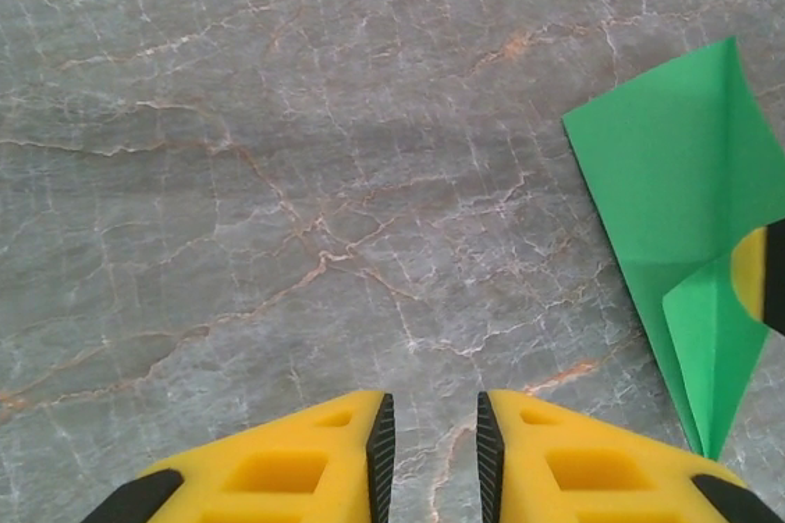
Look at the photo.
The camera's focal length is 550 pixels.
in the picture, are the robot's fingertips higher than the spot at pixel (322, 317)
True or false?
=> False.
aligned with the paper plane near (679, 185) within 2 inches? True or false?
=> False.
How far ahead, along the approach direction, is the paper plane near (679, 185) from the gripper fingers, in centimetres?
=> Looking down the gripper's axis, the fingertips are behind the paper plane near (679, 185) by 20.3 centimetres.
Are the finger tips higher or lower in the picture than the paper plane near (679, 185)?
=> In the picture, the finger tips appear lower than the paper plane near (679, 185).
